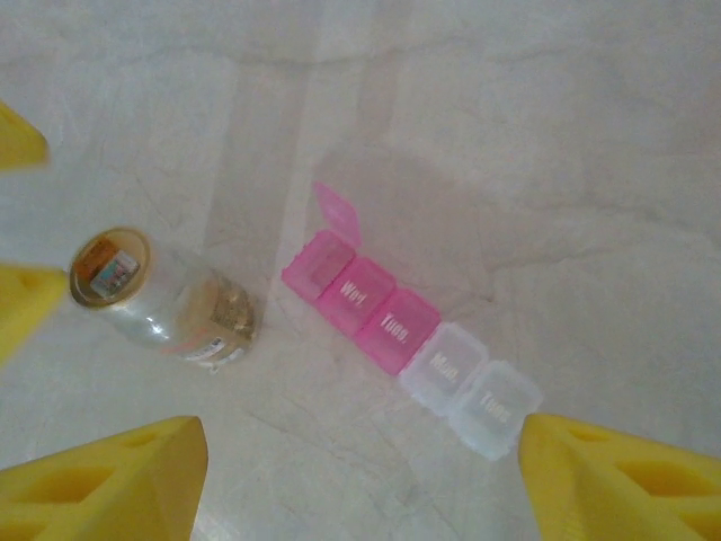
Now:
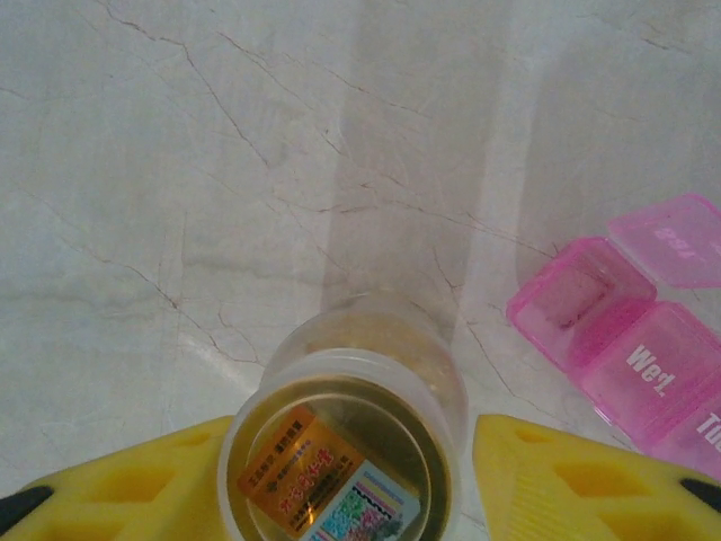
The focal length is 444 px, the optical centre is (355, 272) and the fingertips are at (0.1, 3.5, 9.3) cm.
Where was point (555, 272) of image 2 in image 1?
[309, 249]
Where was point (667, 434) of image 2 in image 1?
[364, 329]
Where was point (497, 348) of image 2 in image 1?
[293, 313]
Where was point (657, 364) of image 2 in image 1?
[357, 290]
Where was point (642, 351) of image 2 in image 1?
[349, 283]
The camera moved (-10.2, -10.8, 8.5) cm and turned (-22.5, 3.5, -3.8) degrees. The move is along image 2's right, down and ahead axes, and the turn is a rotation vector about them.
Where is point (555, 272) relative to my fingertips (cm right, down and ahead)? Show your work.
Match in image 1: (309, 249)
Lens distortion: small
Without the rotation = (309, 249) rotated by (22.5, -3.5, 3.8) degrees = (283, 55)
Disparity in x = 283 - 555 = -272 px
Pixels from centre = 283 - 355 = -72 px
Depth = (focal length × move right - pixels from centre × move ahead) / disparity = (444 × (-10.2) - (-72) × 8.5) / (-272) = (-4528.8 - (-612)) / (-272) = -3916.8 / (-272) = 14.4 cm
Right of the camera = (x - centre x) × depth / focal length = (555 - 355) × 14.4 / 444 = 6.5 cm
Down from the camera = (y - centre y) × depth / focal length = (272 - 272) × 14.4 / 444 = 0.0 cm
Offset = (right, down, depth) - fingertips = (6.5, 0.0, 14.4) - (0.1, 3.5, 9.3) = (6.4, -3.5, 5.1) cm
Between the fingers? no
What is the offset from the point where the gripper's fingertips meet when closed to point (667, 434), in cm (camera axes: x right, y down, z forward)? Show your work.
Match in image 1: (364, 329)
Lens distortion: small
Without the rotation = (364, 329) rotated by (22.5, -3.5, 3.8) degrees = (338, 151)
Disparity in x = 338 - 667 = -329 px
Pixels from centre = 338 - 355 = -17 px
Depth = (focal length × move right - pixels from centre × move ahead) / disparity = (444 × (-10.2) - (-17) × 8.5) / (-329) = (-4528.8 - (-144.5)) / (-329) = -4384.3 / (-329) = 13.3 cm
Right of the camera ≈ 9.5 cm
Down from the camera ≈ 4.9 cm
Offset = (right, down, depth) - fingertips = (9.5, 4.9, 13.3) - (0.1, 3.5, 9.3) = (9.4, 1.4, 4.0) cm
Between the fingers? no
